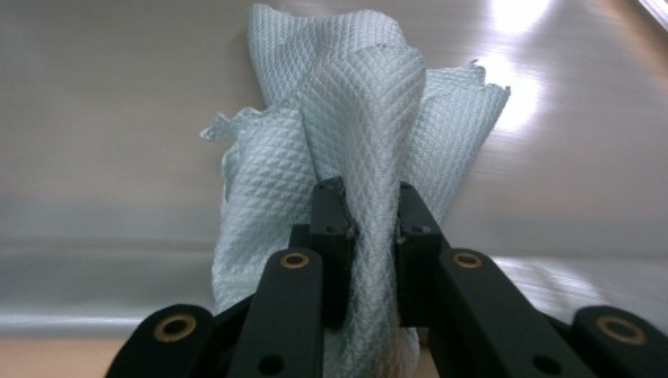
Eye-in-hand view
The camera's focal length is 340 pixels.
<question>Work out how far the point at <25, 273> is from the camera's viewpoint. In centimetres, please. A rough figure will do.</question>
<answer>~10cm</answer>
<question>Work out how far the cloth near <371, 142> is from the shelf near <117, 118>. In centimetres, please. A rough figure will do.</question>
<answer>~11cm</answer>
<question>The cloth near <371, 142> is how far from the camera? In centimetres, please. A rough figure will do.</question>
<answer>~9cm</answer>
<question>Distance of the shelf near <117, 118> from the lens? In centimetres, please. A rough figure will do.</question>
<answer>~14cm</answer>
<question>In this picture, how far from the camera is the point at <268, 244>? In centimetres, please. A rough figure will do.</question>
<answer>~10cm</answer>
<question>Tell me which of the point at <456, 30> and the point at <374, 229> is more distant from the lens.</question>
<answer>the point at <456, 30></answer>
